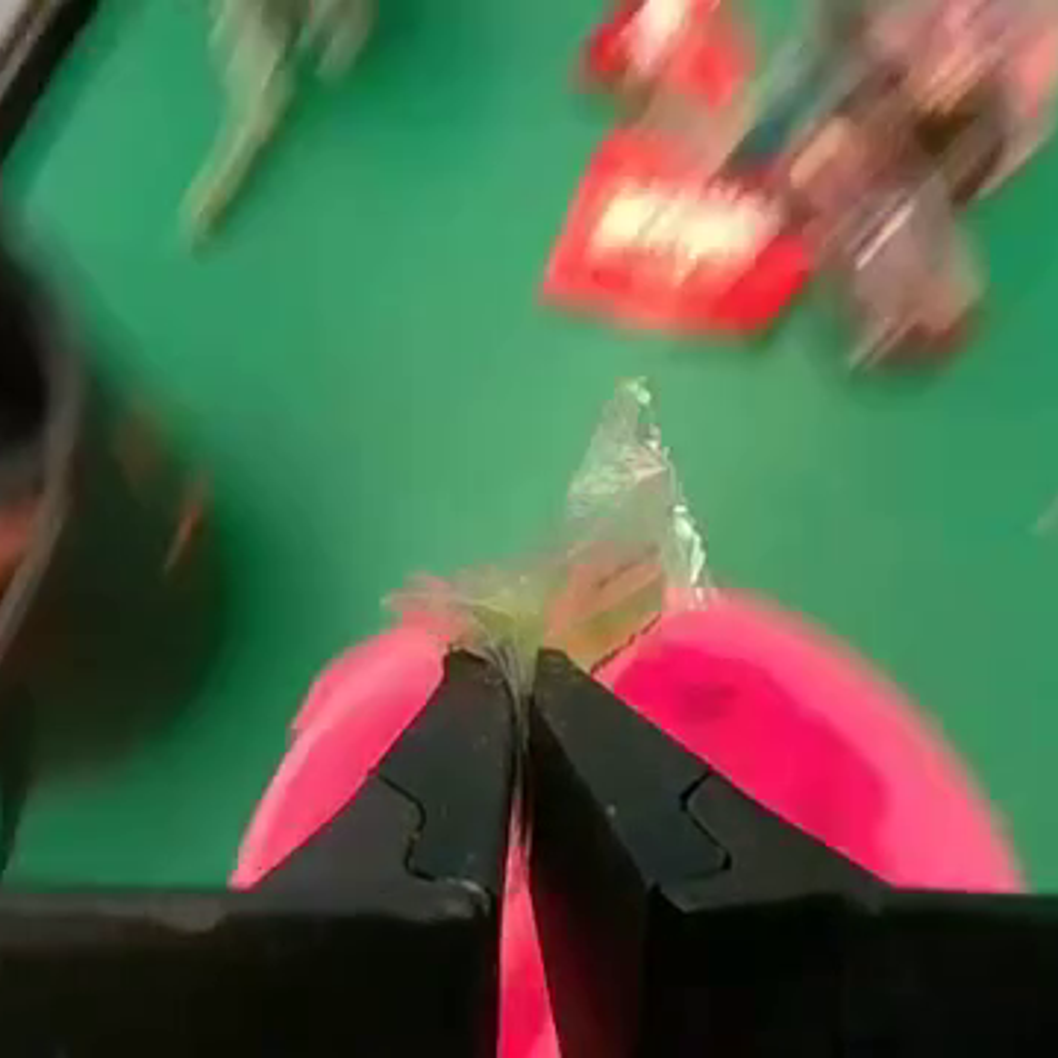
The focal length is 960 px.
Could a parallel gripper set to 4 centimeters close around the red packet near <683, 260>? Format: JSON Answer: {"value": false}
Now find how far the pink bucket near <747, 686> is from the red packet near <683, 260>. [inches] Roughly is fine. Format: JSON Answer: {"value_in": 8}
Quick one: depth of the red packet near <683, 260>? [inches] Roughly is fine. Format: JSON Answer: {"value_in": 13}
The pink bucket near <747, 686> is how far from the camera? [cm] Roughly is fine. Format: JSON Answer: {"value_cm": 20}
